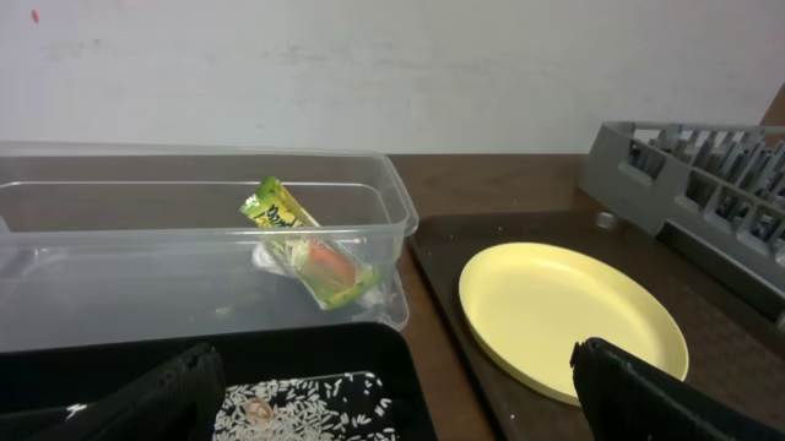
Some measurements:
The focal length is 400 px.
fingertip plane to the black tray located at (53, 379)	9.3 cm.
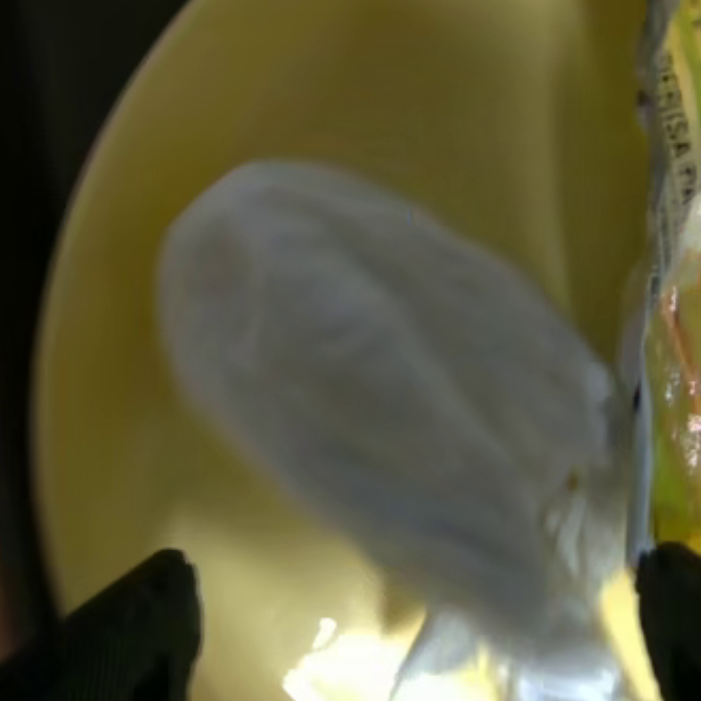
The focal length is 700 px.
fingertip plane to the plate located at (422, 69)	5.2 cm.
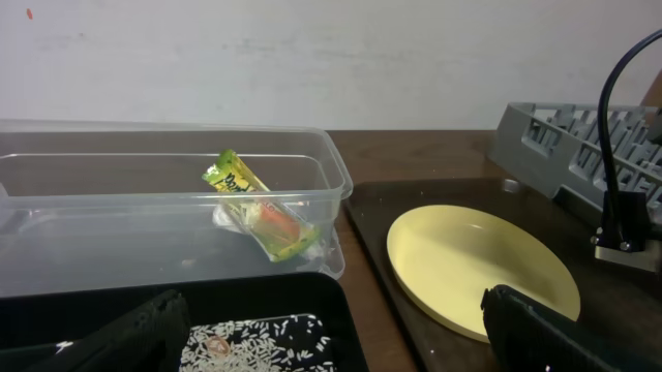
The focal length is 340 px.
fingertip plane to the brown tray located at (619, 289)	19.5 cm.
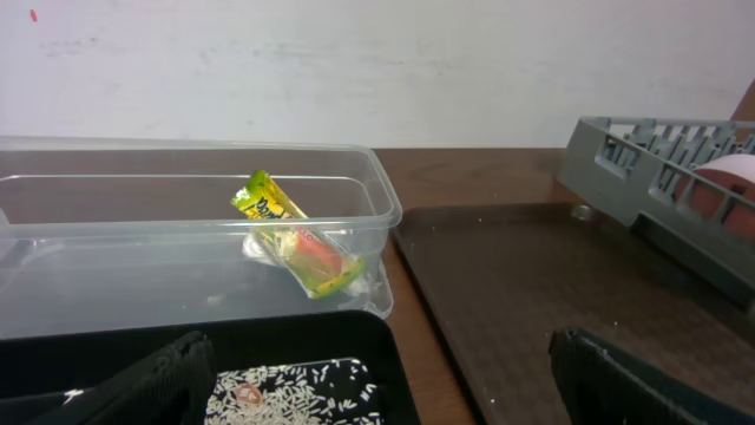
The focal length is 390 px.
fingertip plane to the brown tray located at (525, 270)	25.9 cm.
